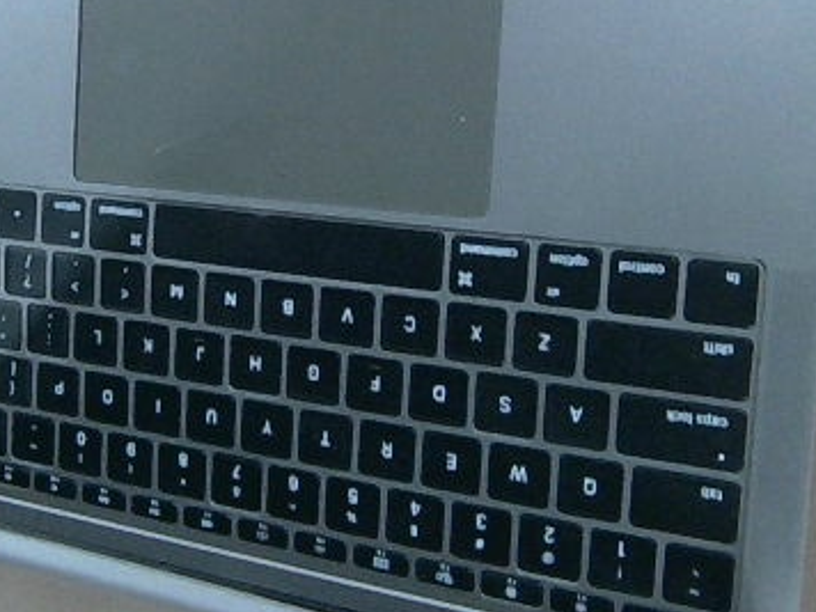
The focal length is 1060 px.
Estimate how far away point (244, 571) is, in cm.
32.7
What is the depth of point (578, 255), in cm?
28.3
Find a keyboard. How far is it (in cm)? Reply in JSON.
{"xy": [493, 425], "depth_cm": 29.4}
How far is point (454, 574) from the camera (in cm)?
30.1
